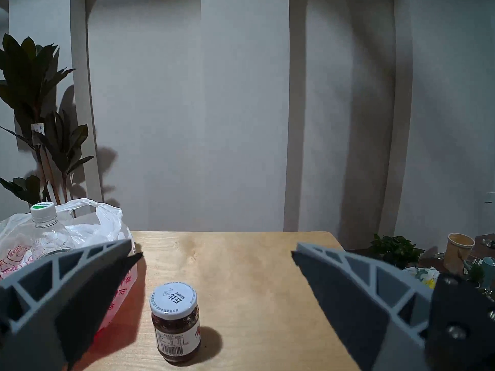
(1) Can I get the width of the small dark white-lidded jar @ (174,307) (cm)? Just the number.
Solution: 5.3
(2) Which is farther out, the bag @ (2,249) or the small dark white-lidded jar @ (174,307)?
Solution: bag
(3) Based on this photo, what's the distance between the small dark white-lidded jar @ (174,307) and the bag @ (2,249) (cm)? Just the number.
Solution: 41.5
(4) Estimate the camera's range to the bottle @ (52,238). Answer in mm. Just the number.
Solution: 316
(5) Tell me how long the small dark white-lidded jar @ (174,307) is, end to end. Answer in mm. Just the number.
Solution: 99
